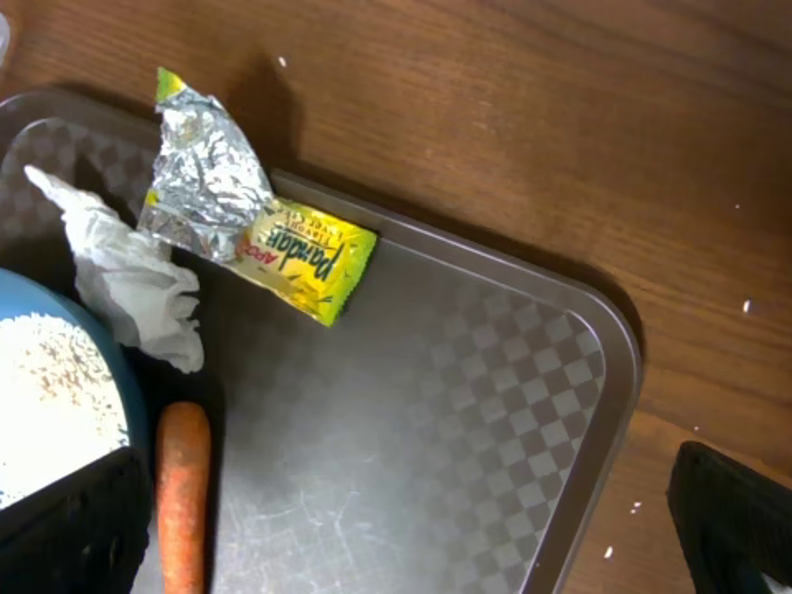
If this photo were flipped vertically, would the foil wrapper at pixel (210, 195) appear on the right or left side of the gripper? left
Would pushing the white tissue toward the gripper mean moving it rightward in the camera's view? yes
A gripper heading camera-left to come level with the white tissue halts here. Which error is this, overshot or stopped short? stopped short
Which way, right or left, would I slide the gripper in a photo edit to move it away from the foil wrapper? right
